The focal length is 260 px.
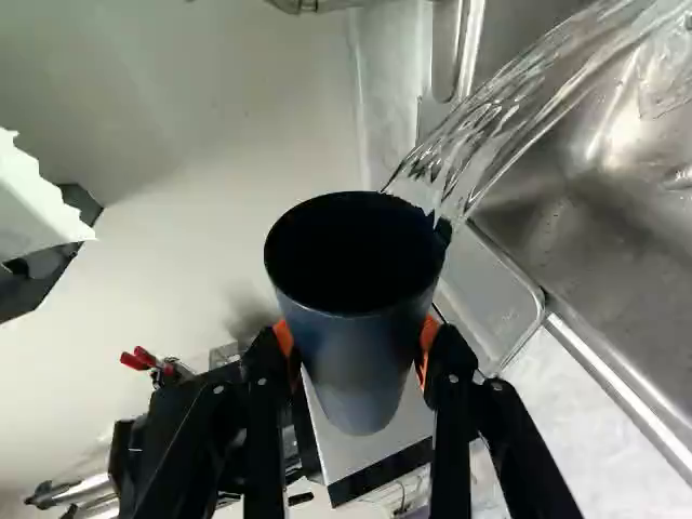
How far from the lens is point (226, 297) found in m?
0.610

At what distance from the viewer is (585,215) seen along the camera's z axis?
355 millimetres

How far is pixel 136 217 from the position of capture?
427mm

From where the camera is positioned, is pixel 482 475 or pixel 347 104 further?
pixel 482 475

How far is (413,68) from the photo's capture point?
384mm

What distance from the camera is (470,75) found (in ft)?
0.984

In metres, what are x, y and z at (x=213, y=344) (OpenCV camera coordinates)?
(-0.391, 0.206, 0.709)

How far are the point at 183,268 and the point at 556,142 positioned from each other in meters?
0.687

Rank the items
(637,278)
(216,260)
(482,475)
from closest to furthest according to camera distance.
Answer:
(637,278)
(216,260)
(482,475)

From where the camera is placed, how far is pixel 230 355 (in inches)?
23.30

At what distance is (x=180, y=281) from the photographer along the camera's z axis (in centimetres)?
53.9

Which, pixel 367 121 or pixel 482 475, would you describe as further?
pixel 482 475

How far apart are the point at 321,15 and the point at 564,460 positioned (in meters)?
0.682

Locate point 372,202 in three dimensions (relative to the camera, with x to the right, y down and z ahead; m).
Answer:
(0.010, -0.039, 0.151)

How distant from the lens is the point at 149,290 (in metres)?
0.530

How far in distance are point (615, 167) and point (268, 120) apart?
1.661 feet

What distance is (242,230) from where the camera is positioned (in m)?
0.506

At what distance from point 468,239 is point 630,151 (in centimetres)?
23.3

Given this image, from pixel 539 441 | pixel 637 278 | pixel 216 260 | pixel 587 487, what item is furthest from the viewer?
pixel 216 260

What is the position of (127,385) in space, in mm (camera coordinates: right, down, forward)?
(-639, 324, 710)

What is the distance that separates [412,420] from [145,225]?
1.790ft

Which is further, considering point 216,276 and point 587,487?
point 216,276

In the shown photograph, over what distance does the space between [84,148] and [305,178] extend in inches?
12.16
